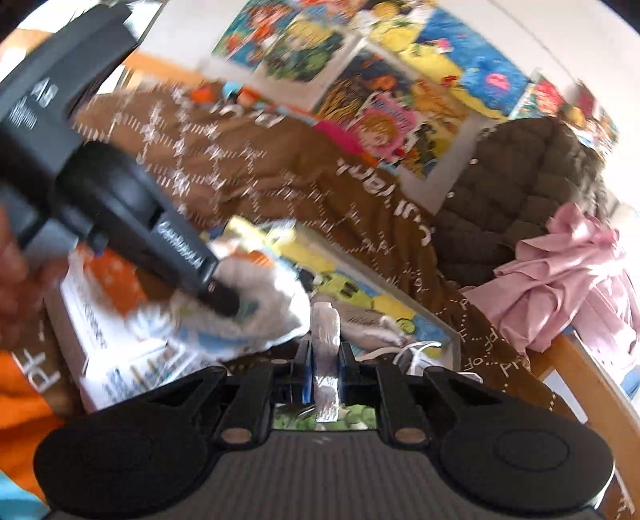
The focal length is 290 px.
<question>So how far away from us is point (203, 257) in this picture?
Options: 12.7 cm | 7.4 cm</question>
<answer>12.7 cm</answer>
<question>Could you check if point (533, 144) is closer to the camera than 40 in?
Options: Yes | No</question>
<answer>Yes</answer>
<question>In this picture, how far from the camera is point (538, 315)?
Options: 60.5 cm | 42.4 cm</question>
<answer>42.4 cm</answer>
